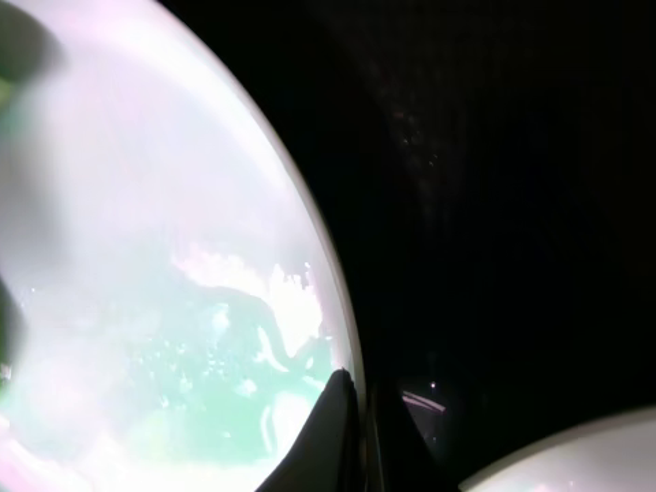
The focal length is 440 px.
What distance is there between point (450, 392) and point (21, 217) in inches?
4.93

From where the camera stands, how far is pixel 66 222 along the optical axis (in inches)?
4.88

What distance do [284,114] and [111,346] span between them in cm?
8.2

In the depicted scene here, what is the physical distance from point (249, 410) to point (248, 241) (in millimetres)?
45

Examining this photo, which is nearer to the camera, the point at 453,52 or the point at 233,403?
the point at 453,52

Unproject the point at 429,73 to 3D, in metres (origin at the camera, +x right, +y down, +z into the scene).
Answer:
(0.021, -0.036, 0.090)

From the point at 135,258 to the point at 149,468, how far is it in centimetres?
6.2

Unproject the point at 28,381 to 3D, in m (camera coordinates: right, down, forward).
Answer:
(-0.093, 0.042, 0.143)

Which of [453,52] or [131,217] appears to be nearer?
[453,52]

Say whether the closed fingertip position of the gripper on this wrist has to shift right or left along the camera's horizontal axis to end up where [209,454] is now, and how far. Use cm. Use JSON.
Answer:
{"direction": "left", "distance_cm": 3.8}

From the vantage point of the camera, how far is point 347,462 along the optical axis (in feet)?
0.220

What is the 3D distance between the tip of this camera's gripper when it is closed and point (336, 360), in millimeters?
13

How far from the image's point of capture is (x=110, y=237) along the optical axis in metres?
0.120

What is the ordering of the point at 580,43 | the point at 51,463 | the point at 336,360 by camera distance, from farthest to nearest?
the point at 51,463 > the point at 336,360 > the point at 580,43

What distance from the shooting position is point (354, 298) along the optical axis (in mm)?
101

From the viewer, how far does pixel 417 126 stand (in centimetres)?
9.2

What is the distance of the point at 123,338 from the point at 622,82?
133mm

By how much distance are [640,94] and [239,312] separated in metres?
0.097

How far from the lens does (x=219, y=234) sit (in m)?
0.108

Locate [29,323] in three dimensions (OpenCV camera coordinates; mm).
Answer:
(-89, 23, 137)

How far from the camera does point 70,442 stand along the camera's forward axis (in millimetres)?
141

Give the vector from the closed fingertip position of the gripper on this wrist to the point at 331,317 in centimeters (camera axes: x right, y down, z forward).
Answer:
(-0.5, -1.8, 0.8)

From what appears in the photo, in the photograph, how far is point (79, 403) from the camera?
13.6 centimetres

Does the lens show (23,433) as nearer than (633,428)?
No

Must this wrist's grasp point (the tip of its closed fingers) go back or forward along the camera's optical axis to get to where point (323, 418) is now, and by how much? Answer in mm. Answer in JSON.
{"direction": "back", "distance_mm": 24}

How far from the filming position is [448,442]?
102mm

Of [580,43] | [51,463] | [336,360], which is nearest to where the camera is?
[580,43]
